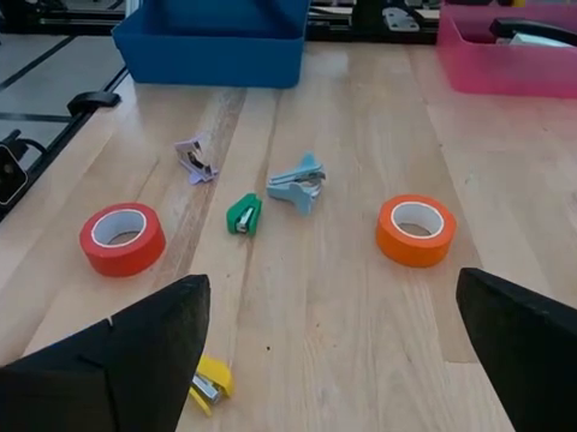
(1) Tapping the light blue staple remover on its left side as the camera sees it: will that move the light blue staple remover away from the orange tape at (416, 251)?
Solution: no
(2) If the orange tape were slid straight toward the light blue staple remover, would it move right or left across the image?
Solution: left
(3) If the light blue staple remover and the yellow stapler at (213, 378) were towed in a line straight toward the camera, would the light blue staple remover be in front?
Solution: no
